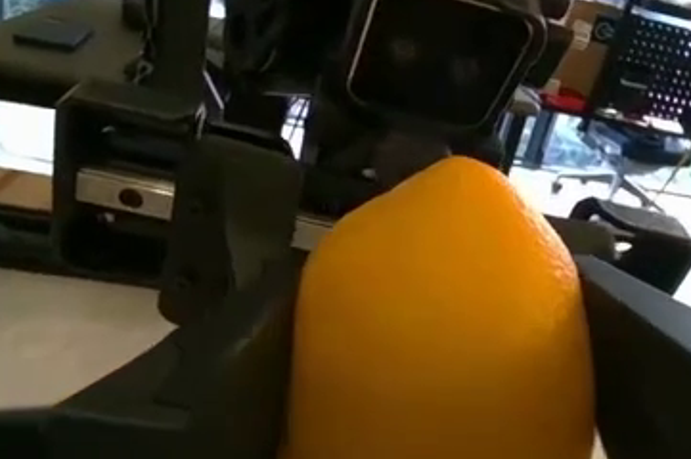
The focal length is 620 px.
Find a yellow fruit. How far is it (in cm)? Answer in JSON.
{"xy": [441, 427], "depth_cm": 8.2}
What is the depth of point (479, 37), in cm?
16.4
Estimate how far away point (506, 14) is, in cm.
16.0
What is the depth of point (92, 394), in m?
0.06
